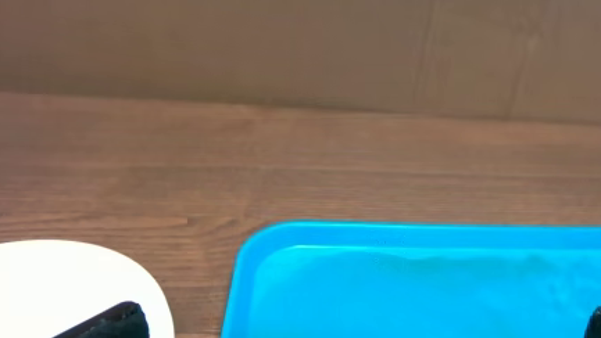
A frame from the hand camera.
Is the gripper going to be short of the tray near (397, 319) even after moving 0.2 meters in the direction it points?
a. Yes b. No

b

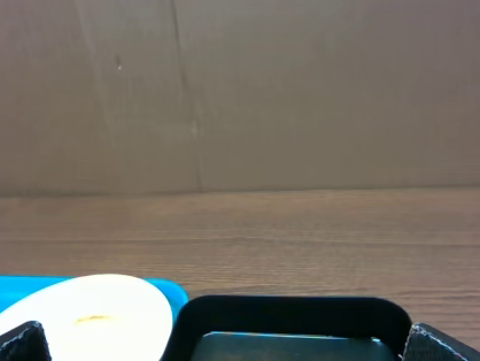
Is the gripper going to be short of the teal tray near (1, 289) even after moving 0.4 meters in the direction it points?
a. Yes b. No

b

